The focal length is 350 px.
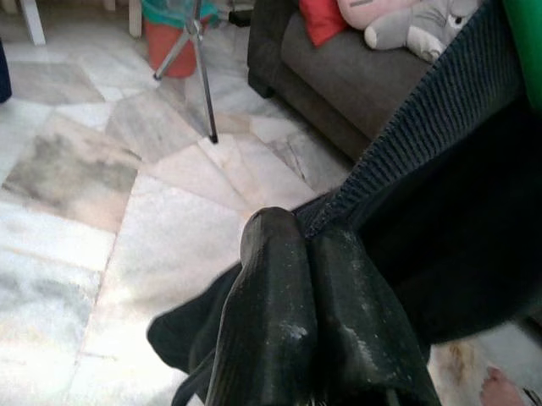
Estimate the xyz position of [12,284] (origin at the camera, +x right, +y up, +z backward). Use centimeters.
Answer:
(-53.9, -16.9, -70.1)

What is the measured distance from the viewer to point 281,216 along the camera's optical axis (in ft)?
0.26

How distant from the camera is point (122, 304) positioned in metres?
0.74

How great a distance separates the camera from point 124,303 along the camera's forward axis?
2.455 feet

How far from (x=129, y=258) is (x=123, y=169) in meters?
0.29

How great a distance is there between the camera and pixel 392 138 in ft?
0.24

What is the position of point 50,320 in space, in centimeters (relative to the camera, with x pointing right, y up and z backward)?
(-44.9, -23.6, -68.3)

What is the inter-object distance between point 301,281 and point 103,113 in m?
1.20

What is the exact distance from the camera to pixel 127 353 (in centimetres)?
69.0

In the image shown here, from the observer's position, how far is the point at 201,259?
2.861 ft

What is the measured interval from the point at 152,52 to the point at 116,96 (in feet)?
0.77

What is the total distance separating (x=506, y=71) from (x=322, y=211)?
5.1cm

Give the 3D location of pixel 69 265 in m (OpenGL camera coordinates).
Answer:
(-0.457, -0.140, -0.762)

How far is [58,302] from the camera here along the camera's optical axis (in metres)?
0.71

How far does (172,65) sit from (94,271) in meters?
0.84

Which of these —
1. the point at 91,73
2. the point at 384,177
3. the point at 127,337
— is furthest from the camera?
the point at 91,73

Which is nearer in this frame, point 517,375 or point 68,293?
point 68,293

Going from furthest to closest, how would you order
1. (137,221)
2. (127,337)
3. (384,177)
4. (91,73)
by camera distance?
(91,73)
(137,221)
(127,337)
(384,177)

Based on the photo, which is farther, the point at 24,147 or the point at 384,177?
the point at 24,147

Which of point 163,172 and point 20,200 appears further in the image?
point 163,172

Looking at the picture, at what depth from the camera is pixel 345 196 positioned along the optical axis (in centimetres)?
8.0

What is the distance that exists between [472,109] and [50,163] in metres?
1.05

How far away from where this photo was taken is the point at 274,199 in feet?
3.54
